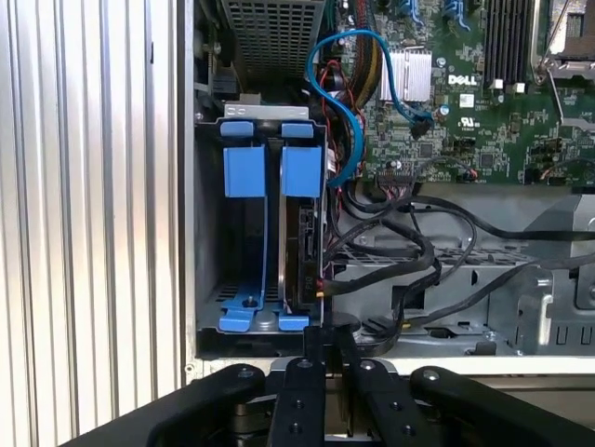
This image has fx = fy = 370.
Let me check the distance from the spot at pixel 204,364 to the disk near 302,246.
81 mm.
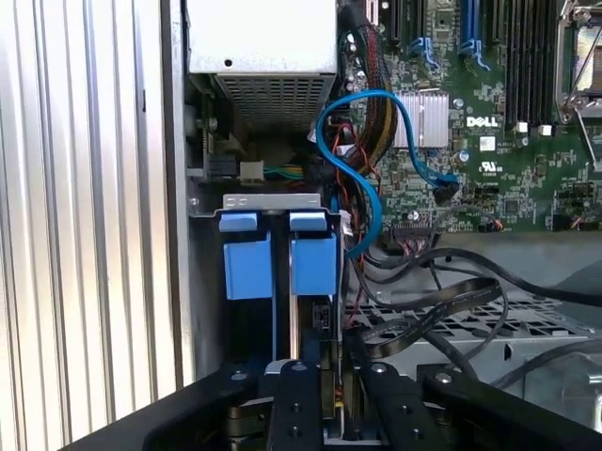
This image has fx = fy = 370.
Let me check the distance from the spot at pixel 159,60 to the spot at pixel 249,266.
228 mm.
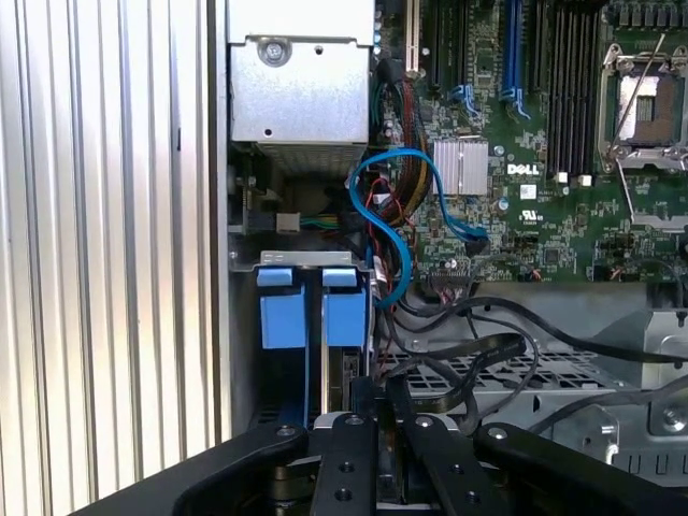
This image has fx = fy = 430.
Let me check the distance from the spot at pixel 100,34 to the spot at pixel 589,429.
443 mm.
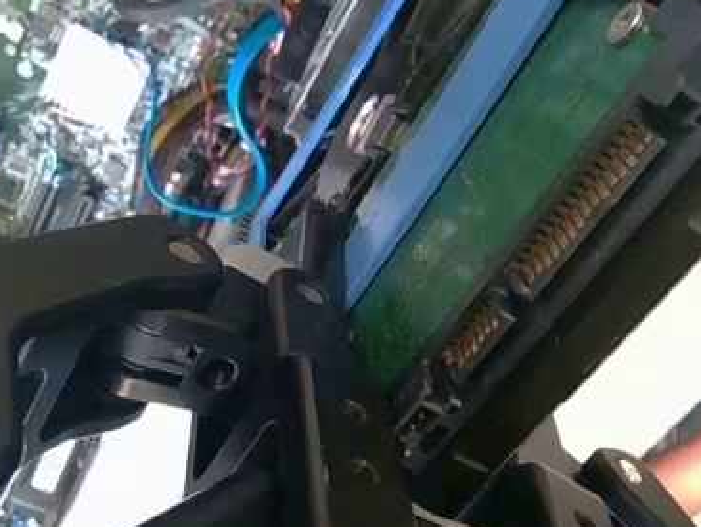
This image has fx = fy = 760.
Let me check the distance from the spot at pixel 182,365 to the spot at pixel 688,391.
496 mm.
